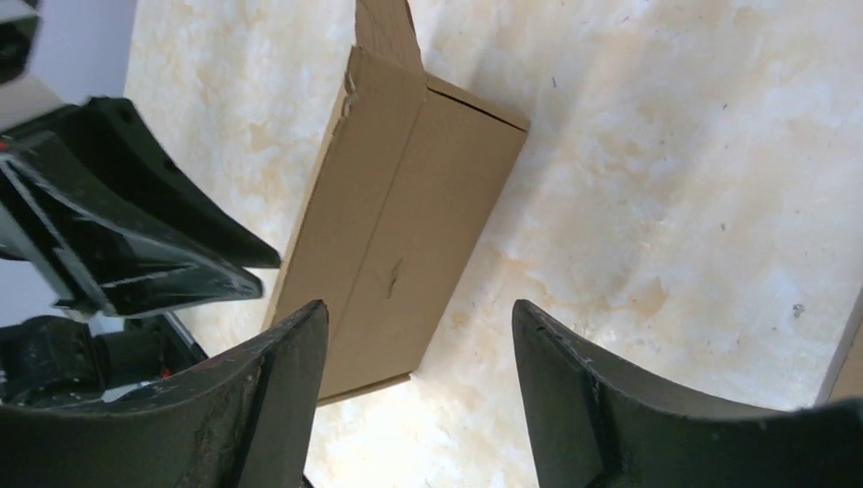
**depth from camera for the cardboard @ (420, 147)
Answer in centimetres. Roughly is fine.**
20

